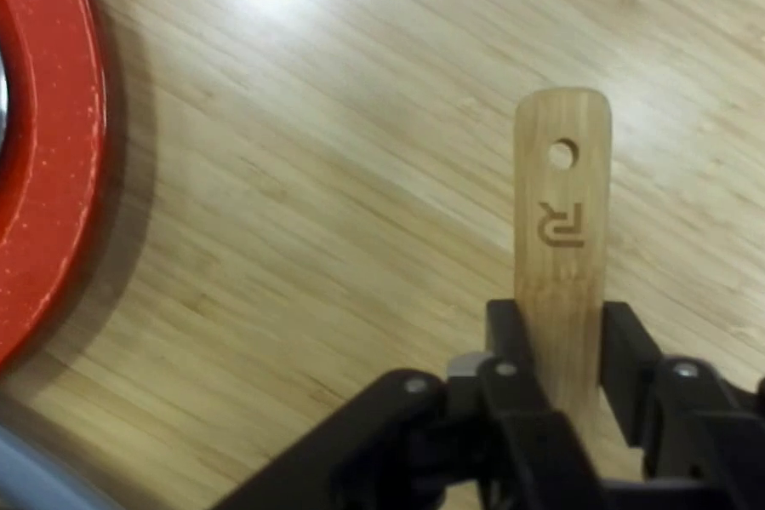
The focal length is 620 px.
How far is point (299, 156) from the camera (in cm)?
24.2
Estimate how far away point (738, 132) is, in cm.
23.9
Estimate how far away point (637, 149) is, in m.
0.240
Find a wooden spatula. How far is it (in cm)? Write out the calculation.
Pixel: (563, 117)
Edges: (515, 259), (605, 263)
Apparent size = √((605 − 515)² + (263 − 259)²) = 90 px
Actual size ≈ 2.3 cm
Distance from the camera = focal length × actual size / apparent size = 620 × 2.3 / 90 = 15.8 cm
